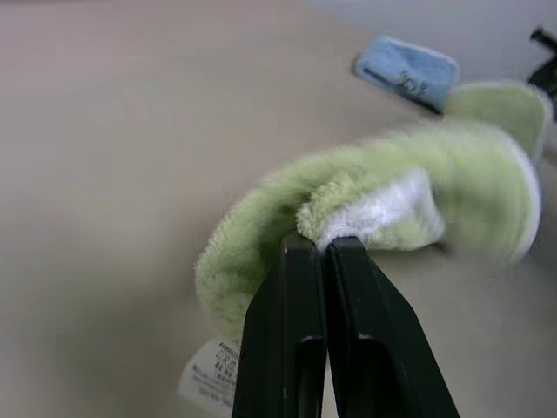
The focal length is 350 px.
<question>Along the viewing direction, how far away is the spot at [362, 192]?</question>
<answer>0.094m or so.</answer>
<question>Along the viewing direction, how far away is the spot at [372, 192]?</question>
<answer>0.094m or so.</answer>
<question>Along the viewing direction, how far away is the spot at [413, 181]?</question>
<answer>0.103m or so.</answer>
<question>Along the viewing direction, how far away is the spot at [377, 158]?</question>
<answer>0.105m or so.</answer>
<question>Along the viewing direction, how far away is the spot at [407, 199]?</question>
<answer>0.102m or so.</answer>
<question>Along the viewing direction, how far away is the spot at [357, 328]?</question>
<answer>0.061m or so.</answer>
